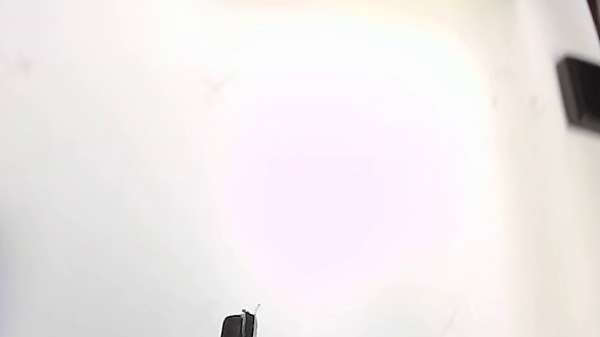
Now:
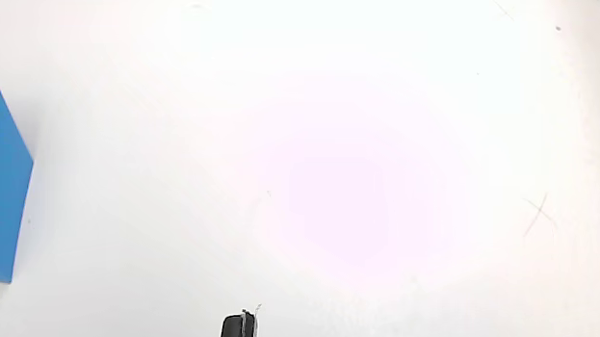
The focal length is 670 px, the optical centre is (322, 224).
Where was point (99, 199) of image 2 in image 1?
[58, 312]
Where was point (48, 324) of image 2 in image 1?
out of view
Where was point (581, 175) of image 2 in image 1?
[494, 300]
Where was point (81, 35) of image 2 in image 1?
[39, 139]
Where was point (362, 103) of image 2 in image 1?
[295, 230]
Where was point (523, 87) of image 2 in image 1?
[449, 211]
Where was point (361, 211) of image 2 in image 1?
[287, 336]
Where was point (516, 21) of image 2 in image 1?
[452, 140]
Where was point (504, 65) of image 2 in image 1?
[433, 189]
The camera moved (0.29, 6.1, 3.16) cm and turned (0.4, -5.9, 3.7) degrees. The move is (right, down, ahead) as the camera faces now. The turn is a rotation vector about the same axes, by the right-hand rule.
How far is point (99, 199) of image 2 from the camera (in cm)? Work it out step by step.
Match in image 1: (58, 312)
Lens distortion: too large to triangulate
Depth by eye ≈ 26.6 cm
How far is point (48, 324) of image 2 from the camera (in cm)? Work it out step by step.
Match in image 1: out of view, so can't triangulate
Depth by eye ≈ 24.2 cm
